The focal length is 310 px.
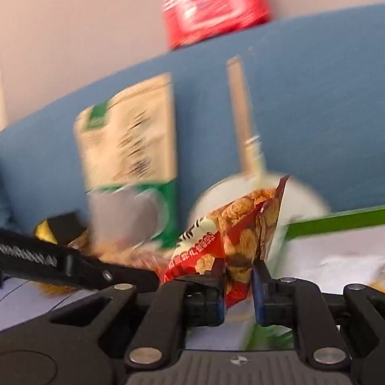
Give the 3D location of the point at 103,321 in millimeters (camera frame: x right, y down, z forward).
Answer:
(-23, 31, 70)

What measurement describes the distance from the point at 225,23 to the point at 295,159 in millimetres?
234

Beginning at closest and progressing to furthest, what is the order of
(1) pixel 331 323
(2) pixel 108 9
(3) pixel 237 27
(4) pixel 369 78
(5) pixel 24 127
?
(1) pixel 331 323 < (4) pixel 369 78 < (3) pixel 237 27 < (2) pixel 108 9 < (5) pixel 24 127

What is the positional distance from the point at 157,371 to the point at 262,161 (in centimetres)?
34.8

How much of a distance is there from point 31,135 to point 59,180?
15.0 cm

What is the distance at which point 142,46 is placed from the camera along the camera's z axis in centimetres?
53.0

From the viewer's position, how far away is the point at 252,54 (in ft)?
1.28

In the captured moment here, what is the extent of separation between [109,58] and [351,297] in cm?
61.0

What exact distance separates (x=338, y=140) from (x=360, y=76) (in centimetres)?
8.6

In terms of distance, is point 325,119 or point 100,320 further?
point 325,119

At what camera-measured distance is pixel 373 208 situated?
0.30m

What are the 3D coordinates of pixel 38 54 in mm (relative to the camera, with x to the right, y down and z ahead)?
(-393, -331, 652)

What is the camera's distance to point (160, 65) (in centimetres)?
46.8

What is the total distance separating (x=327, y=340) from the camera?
5.5cm

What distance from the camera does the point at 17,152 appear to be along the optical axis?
0.65 meters

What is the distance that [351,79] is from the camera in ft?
1.07

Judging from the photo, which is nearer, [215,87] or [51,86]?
[215,87]

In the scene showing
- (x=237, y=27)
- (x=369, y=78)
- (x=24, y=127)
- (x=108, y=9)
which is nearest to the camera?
(x=369, y=78)

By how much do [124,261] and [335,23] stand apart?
42.6 cm

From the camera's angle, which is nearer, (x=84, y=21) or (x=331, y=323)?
(x=331, y=323)

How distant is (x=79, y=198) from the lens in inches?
21.45

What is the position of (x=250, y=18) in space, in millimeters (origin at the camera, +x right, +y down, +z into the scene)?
(76, -254, 398)

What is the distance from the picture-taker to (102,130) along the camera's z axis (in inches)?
17.89
